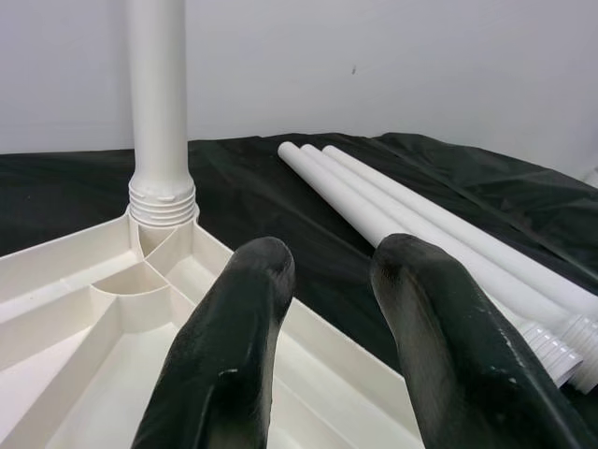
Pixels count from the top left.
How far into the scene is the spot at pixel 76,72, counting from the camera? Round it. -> Roughly 40 centimetres.
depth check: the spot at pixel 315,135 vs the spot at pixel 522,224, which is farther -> The spot at pixel 315,135 sits farther back.
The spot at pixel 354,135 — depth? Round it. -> 67 centimetres or so.
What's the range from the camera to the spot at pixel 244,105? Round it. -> Depth: 53 centimetres.
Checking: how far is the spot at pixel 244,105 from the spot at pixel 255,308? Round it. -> Estimated: 50 centimetres.
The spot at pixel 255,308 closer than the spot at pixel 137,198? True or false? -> True.
